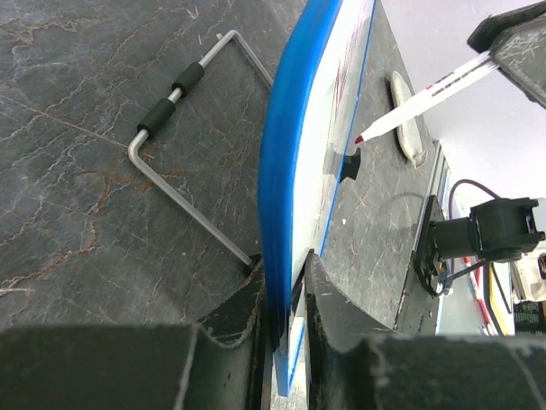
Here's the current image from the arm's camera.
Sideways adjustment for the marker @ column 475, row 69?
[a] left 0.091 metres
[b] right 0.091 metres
b

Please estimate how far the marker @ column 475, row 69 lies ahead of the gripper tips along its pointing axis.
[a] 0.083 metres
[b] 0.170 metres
a

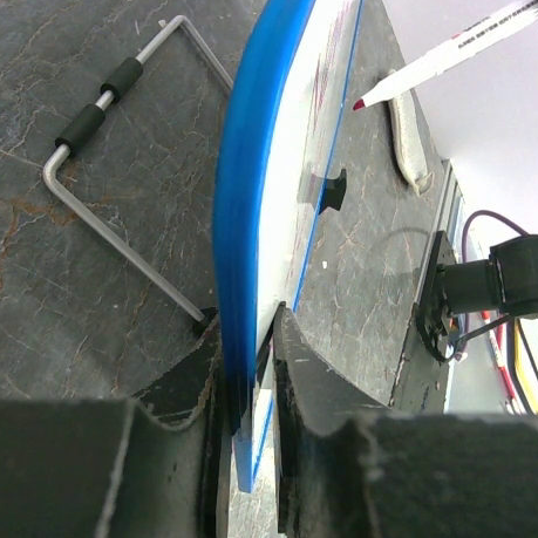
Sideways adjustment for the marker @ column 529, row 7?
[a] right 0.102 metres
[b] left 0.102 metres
a

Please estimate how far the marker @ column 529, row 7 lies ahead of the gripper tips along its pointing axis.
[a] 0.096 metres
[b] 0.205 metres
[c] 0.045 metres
a

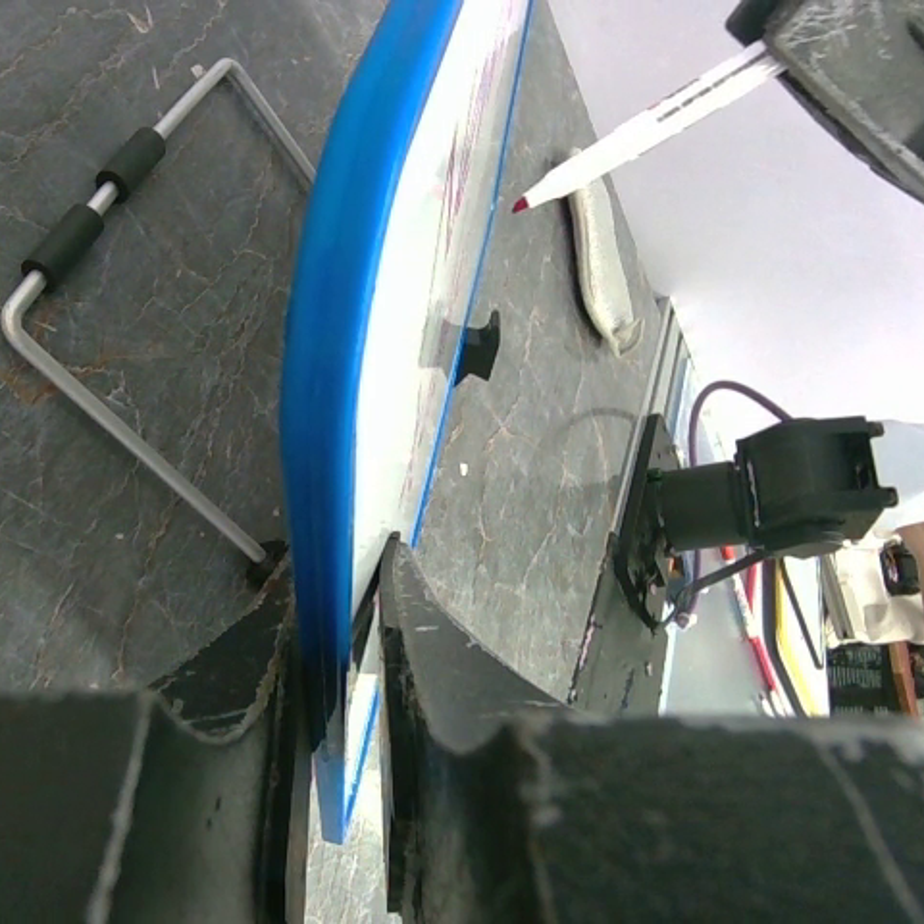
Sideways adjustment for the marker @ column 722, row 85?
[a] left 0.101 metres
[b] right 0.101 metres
b

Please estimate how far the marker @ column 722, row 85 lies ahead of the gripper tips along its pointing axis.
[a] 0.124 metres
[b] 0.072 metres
a

